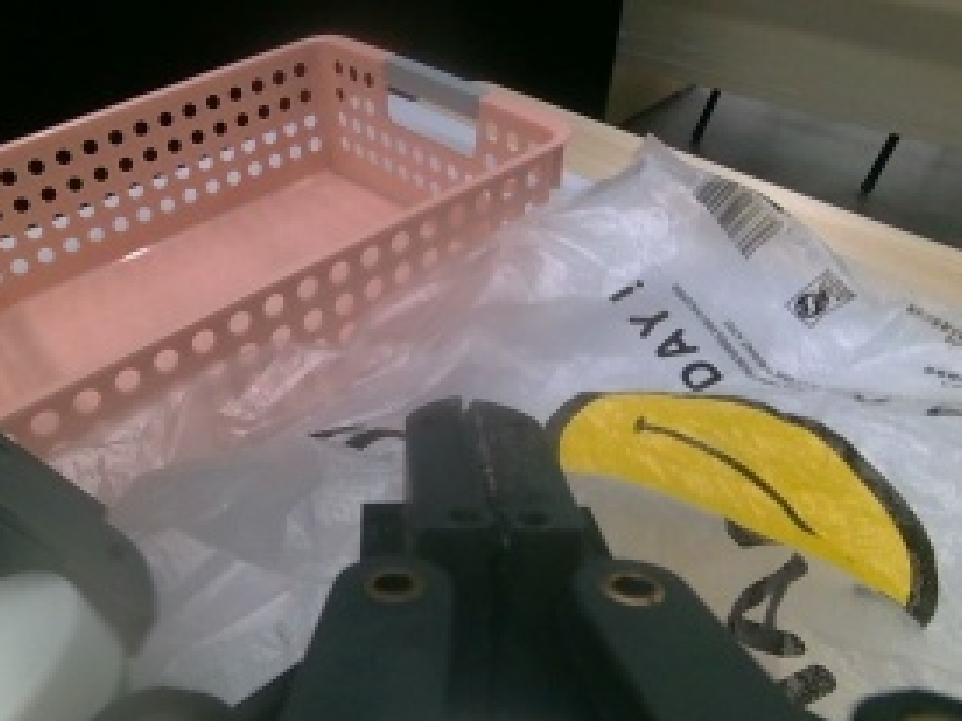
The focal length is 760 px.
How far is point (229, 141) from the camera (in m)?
0.45
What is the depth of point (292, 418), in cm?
31.0
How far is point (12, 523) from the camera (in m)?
0.12
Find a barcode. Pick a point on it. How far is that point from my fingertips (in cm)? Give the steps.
Where the fingertips would meet: pixel (457, 463), depth ≈ 11.2 cm
Barcode: pixel (750, 218), depth ≈ 30.4 cm
Forward = object depth − fingertip depth = 30.4 − 11.2 = 19.2 cm
Right of the fingertips ≈ 13.3 cm
Down from the fingertips ≈ -8.7 cm
Distance = √(forward² + right² + down²) = √(19.2² + 13.3² + (-8.7)²) = 24.9 cm
